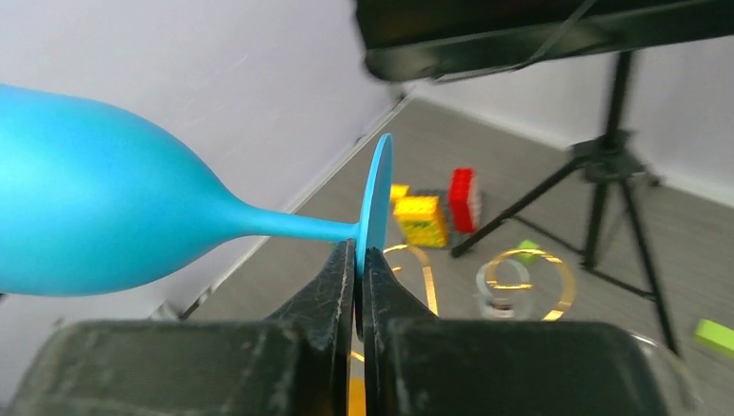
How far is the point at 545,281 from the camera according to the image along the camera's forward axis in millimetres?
630

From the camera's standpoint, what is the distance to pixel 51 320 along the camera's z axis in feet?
2.323

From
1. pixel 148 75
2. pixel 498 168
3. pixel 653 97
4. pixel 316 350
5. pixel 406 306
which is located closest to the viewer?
pixel 316 350

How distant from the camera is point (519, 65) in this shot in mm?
279

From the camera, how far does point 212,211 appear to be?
150 millimetres

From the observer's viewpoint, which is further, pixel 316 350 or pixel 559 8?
pixel 559 8

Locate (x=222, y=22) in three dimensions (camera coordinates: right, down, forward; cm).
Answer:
(-24.6, -31.5, 69.6)

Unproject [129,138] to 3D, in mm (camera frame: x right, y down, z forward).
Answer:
(-82, -24, 141)

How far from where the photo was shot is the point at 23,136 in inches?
4.87

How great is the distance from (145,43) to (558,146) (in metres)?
0.734

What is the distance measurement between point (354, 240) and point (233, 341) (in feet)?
0.370

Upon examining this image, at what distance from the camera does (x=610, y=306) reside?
0.579m

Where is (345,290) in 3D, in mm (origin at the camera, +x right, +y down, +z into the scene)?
(-5, 20, 101)

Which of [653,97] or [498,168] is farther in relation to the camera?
[498,168]

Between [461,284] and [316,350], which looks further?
[461,284]

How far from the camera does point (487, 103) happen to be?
0.855 metres

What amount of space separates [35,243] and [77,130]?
0.037m

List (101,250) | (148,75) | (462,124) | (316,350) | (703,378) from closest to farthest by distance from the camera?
(316,350) → (101,250) → (703,378) → (148,75) → (462,124)

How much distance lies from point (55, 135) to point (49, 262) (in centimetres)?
4.0

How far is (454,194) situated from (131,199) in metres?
0.560

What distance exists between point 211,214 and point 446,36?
23.9cm

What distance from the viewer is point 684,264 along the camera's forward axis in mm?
581

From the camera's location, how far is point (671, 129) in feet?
2.024
